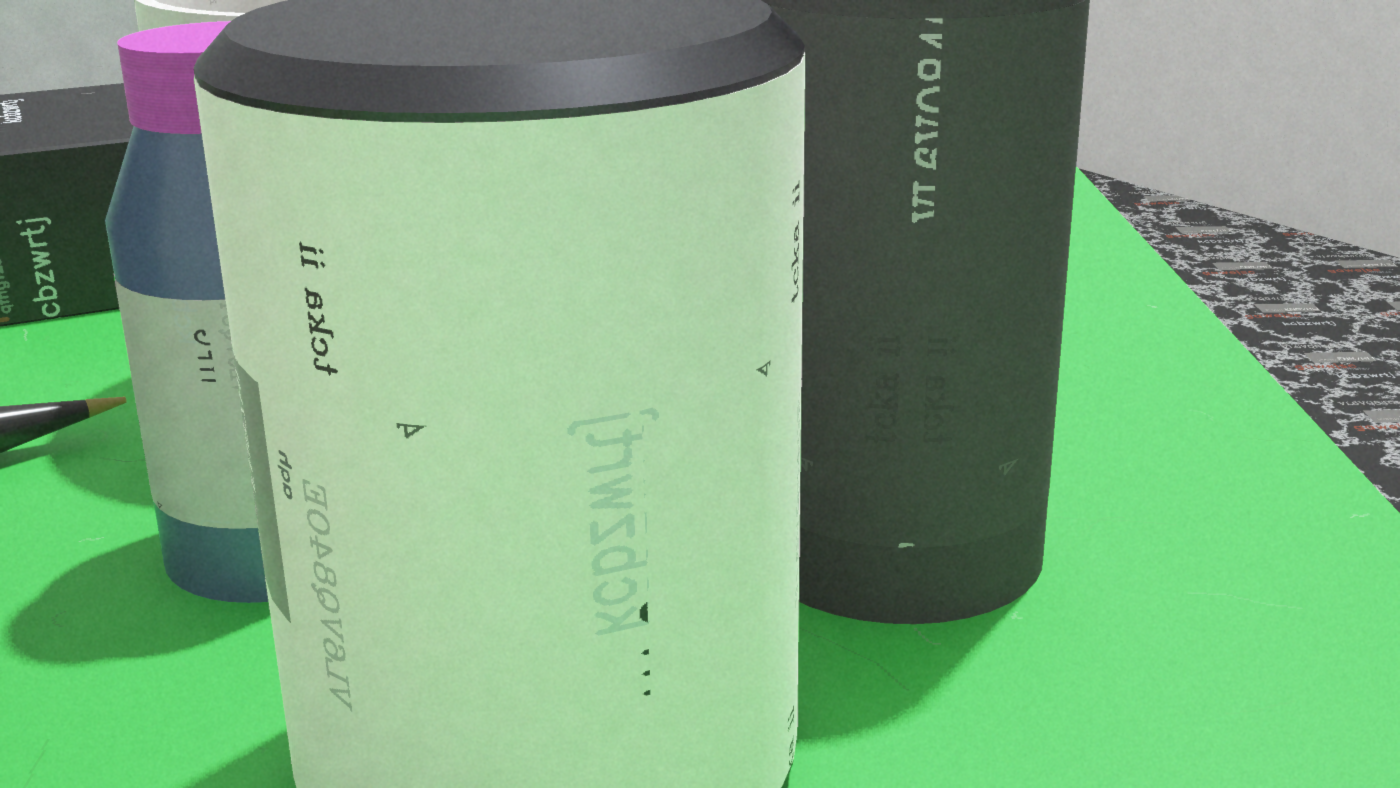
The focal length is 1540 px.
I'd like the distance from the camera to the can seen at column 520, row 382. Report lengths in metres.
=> 0.169 meters.
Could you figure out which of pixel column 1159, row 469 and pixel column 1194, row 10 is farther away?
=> Pixel column 1194, row 10.
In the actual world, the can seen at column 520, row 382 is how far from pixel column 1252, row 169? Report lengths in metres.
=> 3.741 meters.
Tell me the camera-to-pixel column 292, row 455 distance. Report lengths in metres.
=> 0.182 meters.
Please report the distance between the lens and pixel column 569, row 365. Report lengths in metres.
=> 0.169 meters.
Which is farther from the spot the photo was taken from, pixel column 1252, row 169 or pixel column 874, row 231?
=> Pixel column 1252, row 169.
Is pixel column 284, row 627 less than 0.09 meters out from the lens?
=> No.
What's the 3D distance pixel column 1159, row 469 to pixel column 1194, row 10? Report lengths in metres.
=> 3.636 meters.
